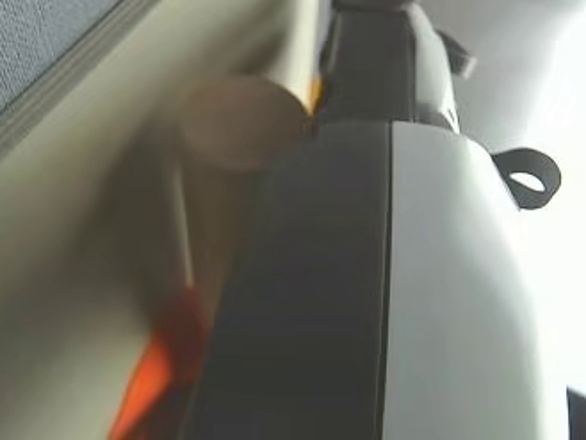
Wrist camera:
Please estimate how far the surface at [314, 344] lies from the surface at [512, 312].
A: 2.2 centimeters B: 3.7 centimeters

A

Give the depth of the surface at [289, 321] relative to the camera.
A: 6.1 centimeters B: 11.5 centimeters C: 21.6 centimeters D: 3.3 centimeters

A

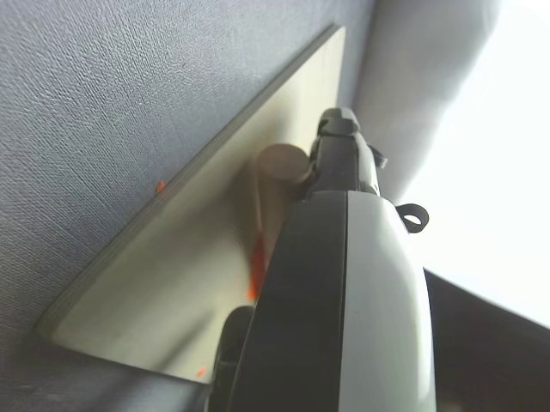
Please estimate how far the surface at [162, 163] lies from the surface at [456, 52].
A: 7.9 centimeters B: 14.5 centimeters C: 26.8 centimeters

C

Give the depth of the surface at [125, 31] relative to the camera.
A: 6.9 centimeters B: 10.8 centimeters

A

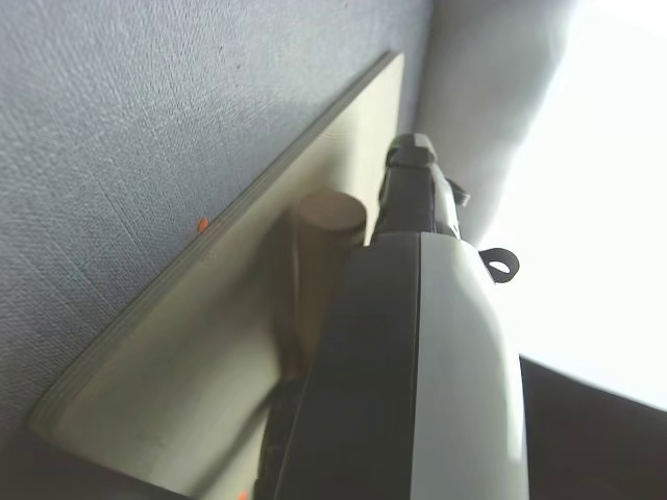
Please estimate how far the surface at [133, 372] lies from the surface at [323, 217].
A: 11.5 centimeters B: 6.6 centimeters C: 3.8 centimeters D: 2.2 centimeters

B

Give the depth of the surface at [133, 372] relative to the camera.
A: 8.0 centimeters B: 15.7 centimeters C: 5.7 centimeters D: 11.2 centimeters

A

